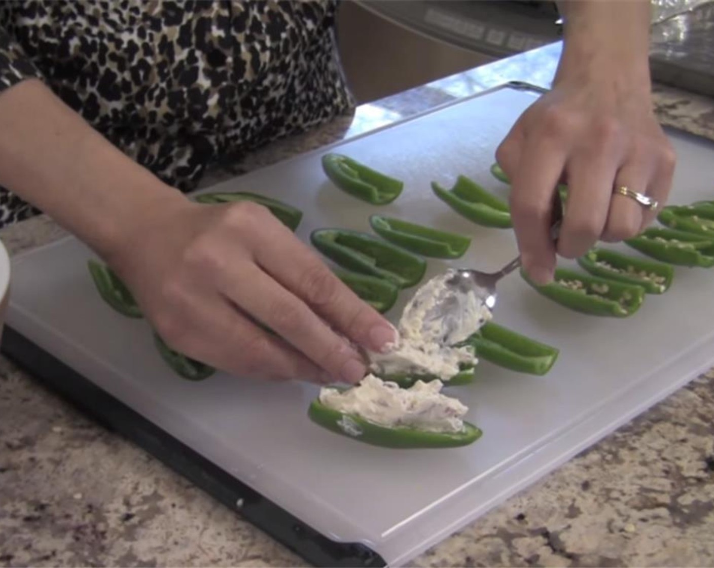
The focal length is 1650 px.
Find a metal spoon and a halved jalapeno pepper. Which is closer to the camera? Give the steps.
Metal spoon: pixel (474, 292), depth ≈ 81.1 cm
Halved jalapeno pepper: pixel (389, 433), depth ≈ 71.9 cm
Compare the depths: 71.9 < 81.1
Answer: halved jalapeno pepper
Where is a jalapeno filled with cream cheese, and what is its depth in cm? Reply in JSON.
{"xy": [395, 415], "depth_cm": 72.2}
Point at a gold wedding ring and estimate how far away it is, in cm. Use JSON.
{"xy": [637, 197], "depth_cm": 77.1}
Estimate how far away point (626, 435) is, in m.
0.757
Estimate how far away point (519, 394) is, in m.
0.778
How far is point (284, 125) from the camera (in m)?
1.026
